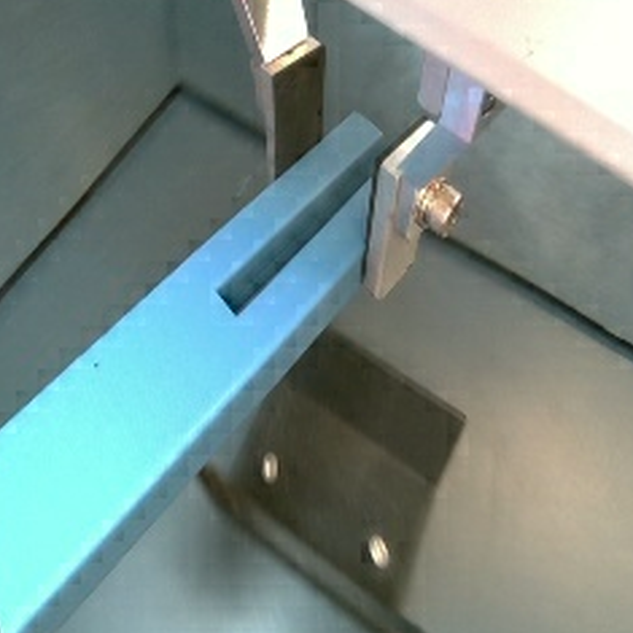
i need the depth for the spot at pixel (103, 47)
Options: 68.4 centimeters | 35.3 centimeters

35.3 centimeters

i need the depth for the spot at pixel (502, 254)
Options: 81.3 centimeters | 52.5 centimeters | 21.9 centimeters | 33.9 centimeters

33.9 centimeters

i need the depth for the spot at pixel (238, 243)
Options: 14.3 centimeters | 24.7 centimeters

14.3 centimeters

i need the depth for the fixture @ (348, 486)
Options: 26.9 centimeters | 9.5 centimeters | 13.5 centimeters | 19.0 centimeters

26.9 centimeters

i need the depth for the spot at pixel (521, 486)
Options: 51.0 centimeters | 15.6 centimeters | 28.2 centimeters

28.2 centimeters

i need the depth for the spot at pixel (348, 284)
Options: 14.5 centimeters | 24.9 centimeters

14.5 centimeters

